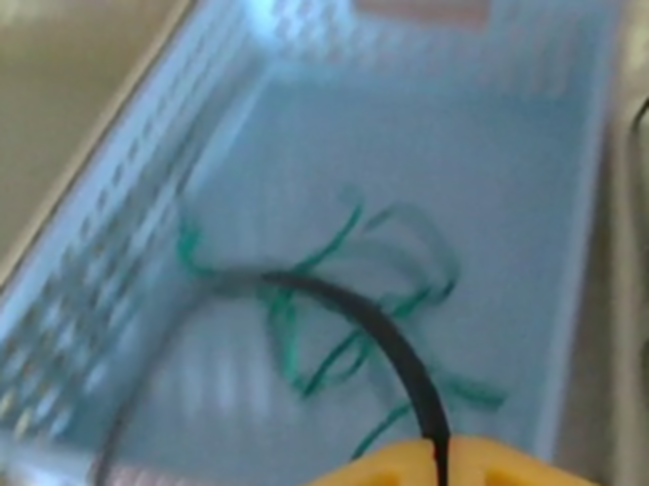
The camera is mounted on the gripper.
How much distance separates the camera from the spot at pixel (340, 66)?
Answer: 49.2 centimetres.
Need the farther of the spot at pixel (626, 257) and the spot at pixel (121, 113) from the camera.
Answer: The spot at pixel (121, 113).
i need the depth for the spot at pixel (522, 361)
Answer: 37.7 centimetres.
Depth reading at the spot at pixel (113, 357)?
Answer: 40.3 centimetres.
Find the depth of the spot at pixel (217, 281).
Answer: 42.0 centimetres.
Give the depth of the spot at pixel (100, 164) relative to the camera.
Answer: 37.0 centimetres.
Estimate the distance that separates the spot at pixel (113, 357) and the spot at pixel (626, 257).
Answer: 23.5 centimetres.
